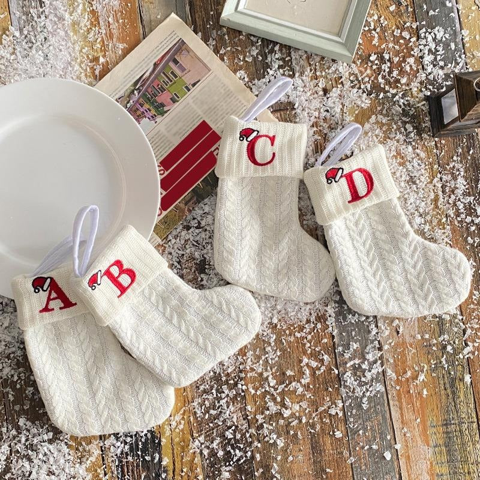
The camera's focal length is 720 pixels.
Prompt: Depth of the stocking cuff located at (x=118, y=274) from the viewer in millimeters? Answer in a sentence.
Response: The camera is separated from the stocking cuff located at (x=118, y=274) by 748 millimetres.

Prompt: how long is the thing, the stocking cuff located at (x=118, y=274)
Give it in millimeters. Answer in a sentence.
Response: Along its longest axis, the stocking cuff located at (x=118, y=274) measures 92 millimetres.

